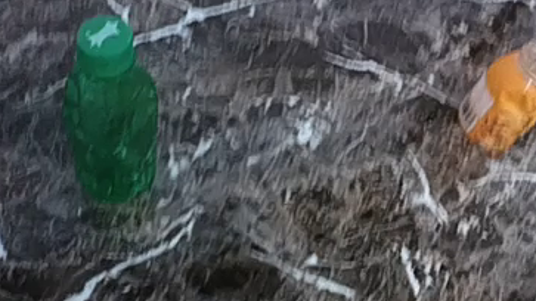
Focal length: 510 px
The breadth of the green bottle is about 5.7 centimetres.
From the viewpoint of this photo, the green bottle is 27.7 centimetres away.
